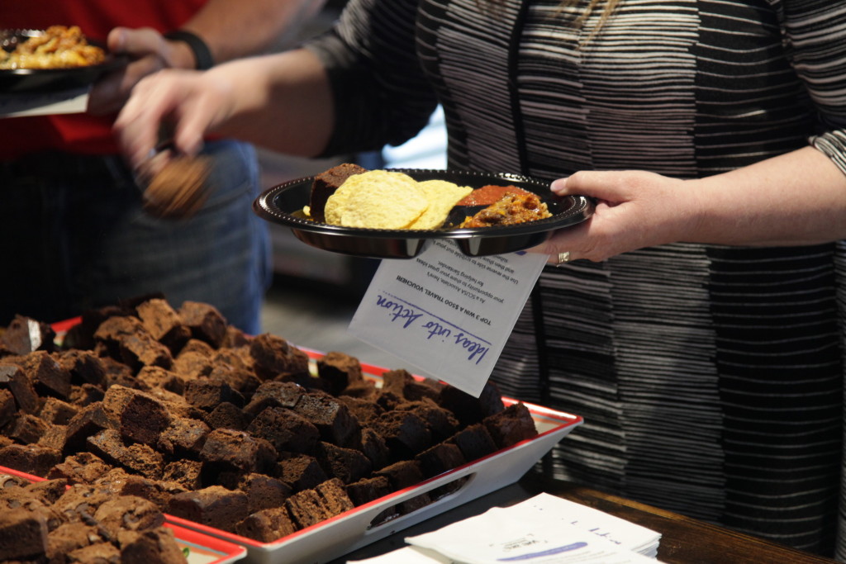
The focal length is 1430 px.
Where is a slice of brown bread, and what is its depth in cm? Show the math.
Position in the image: (329, 187)
Endpoints: (311, 213), (349, 163)
Size in pixels = √((349 - 311)² + (213 - 163)²) = 63 px
Physical size ≈ 5.0 cm
Distance = focal length × physical size / size in pixels = 1430 × 5.0 / 63 = 113.5 cm
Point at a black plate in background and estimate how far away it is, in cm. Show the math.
Position in the image: (413, 239)
Endpoints: (260, 216), (591, 214)
Size in pixels = √((591 - 260)² + (216 - 214)²) = 331 px
Physical size ≈ 23.7 cm
Distance = focal length × physical size / size in pixels = 1430 × 23.7 / 331 = 102.4 cm
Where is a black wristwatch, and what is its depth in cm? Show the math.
Position in the image: (194, 46)
Endpoints: (173, 30), (213, 65)
Size in pixels = √((213 - 173)² + (65 - 30)²) = 53 px
Physical size ≈ 6.1 cm
Distance = focal length × physical size / size in pixels = 1430 × 6.1 / 53 = 164.6 cm
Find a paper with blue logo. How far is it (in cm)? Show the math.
Position in the image: (448, 310)
Endpoints: (351, 332), (534, 285)
Size in pixels = √((534 - 351)² + (332 - 285)²) = 189 px
Physical size ≈ 14.7 cm
Distance = focal length × physical size / size in pixels = 1430 × 14.7 / 189 = 111.2 cm
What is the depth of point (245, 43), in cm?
171.7
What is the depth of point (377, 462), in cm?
111.5
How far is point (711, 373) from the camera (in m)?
1.297
